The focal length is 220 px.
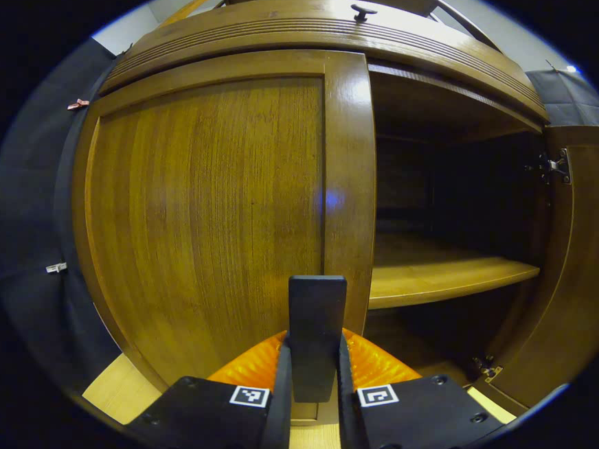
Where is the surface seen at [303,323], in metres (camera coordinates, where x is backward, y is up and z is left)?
(-0.107, -0.060, -0.002)

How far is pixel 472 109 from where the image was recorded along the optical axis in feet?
0.52

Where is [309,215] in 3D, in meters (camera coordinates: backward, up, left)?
(-0.141, 0.006, -0.006)

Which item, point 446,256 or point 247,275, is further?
point 446,256

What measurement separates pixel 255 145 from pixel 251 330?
0.16 m

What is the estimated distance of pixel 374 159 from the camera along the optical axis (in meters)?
0.13

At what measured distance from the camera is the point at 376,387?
59 mm

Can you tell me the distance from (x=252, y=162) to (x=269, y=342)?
0.13m

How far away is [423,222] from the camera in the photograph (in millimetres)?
491

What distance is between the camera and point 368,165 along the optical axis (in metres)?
0.13

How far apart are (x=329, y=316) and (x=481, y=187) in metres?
0.38

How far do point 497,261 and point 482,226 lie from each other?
0.344 feet

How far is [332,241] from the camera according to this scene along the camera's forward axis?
141mm

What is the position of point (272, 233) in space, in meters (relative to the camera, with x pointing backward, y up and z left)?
(-0.142, -0.007, 0.018)

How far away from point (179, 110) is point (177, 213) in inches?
3.53

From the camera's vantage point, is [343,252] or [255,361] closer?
[255,361]

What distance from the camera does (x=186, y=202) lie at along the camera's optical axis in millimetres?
138

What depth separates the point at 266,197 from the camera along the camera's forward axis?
5.46 inches

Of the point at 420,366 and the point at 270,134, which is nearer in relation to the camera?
the point at 270,134

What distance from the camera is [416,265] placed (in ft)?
0.76

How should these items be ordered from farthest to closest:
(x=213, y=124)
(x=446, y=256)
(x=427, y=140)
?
(x=427, y=140), (x=446, y=256), (x=213, y=124)

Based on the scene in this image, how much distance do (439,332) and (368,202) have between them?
0.47 m

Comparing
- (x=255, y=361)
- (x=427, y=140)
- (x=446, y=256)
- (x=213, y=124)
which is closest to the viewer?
(x=255, y=361)
